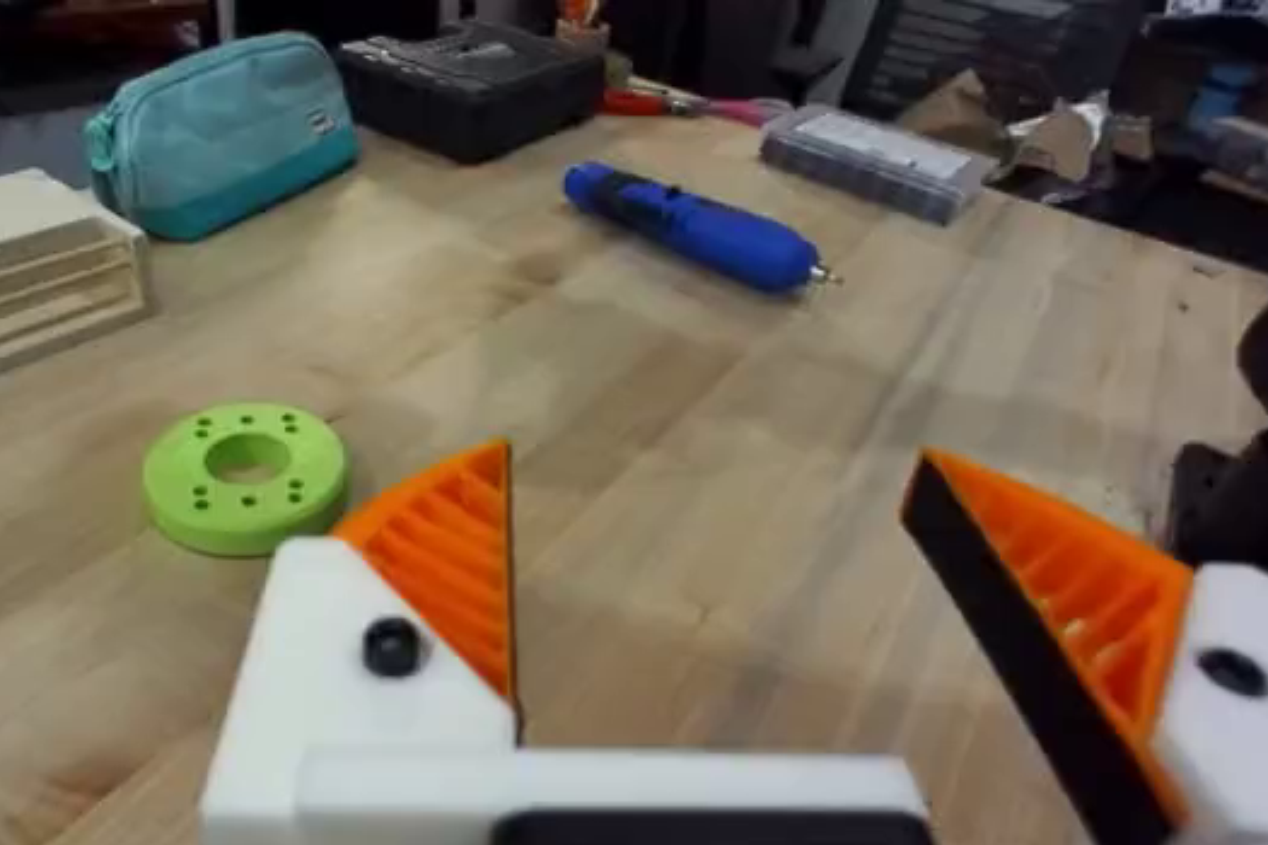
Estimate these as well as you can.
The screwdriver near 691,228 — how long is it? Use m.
0.22 m
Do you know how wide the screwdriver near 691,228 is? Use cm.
5 cm
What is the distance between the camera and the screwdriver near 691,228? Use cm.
63 cm
